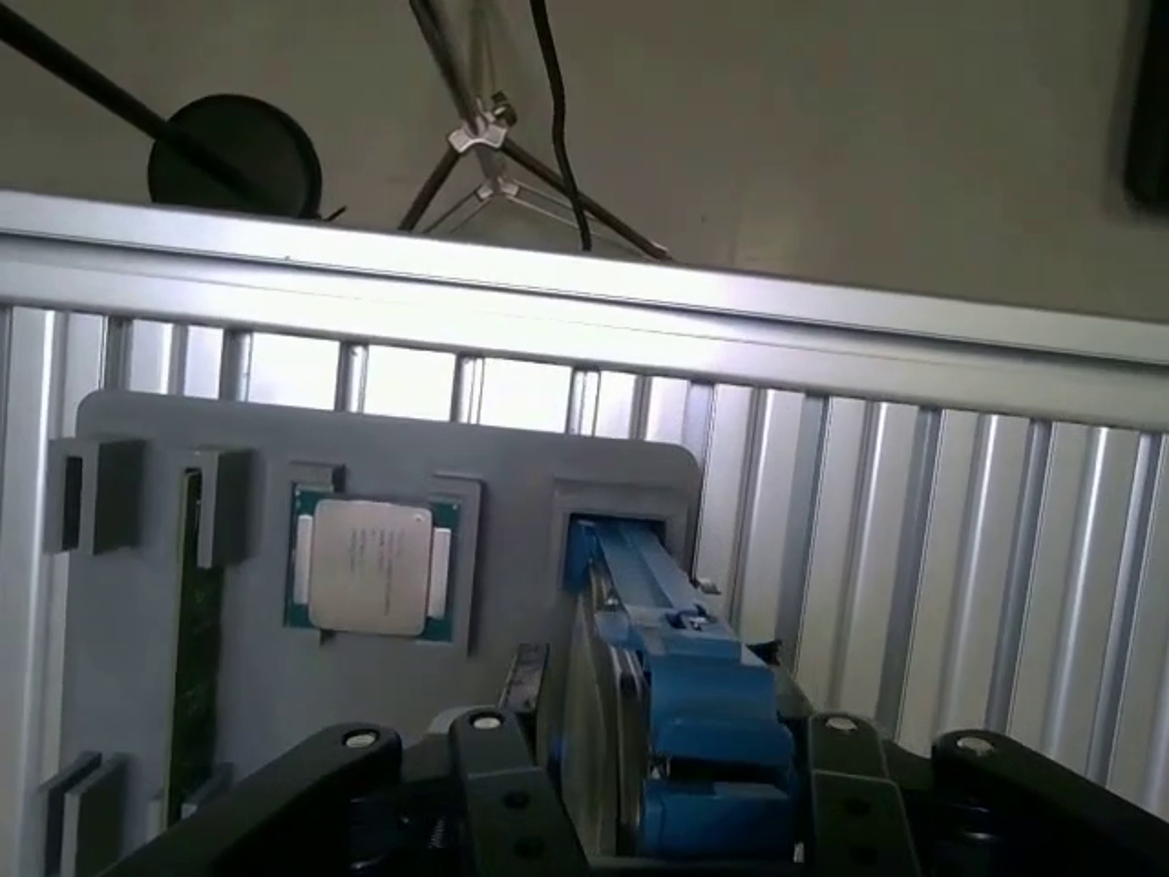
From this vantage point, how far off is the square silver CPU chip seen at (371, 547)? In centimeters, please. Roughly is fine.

23cm

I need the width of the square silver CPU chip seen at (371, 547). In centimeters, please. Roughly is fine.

4cm

